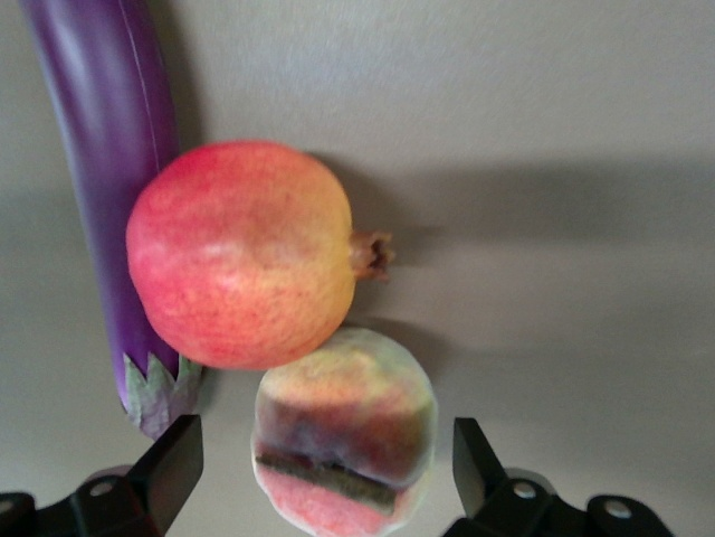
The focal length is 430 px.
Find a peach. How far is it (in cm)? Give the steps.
Pixel: (343, 448)
Edges: (251, 431), (436, 431)
Size in pixels = 436 - 251 = 185 px
Physical size ~ 6.8 cm
Depth = focal length * physical size / size in pixels = 430 * 6.8 / 185 = 15.8 cm
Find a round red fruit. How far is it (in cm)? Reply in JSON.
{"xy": [241, 252], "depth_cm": 11.8}
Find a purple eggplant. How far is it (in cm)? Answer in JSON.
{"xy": [107, 134], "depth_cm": 15.8}
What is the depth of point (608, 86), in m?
0.149
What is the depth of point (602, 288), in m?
0.173
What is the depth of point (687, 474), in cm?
19.4
